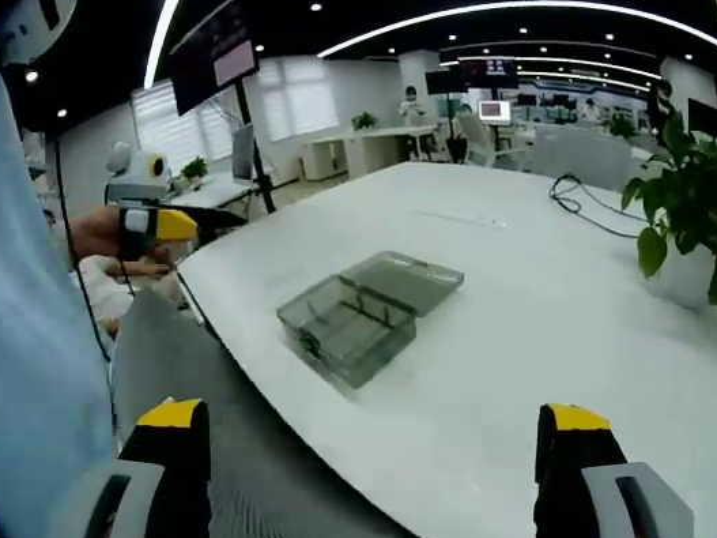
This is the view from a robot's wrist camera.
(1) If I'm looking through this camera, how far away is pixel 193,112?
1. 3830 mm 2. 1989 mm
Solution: 1. 3830 mm
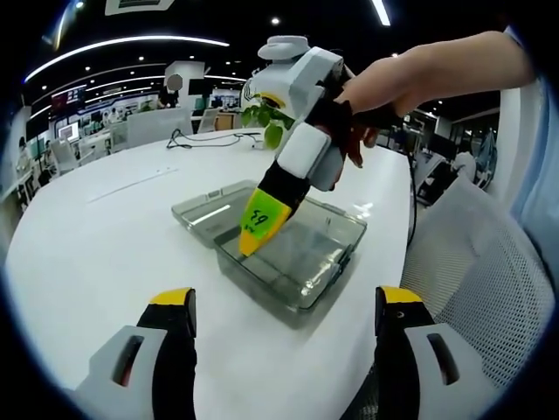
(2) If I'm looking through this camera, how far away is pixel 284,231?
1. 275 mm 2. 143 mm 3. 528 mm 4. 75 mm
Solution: 1. 275 mm
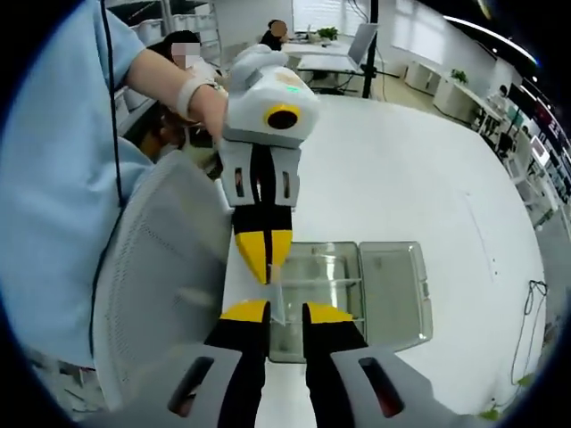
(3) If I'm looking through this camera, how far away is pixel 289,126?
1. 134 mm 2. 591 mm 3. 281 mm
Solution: 1. 134 mm
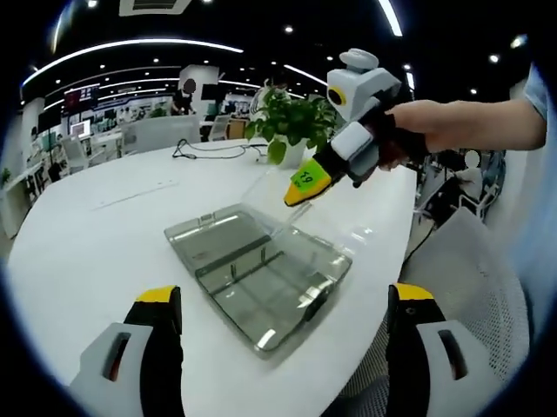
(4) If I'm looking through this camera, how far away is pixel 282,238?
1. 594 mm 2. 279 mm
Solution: 2. 279 mm
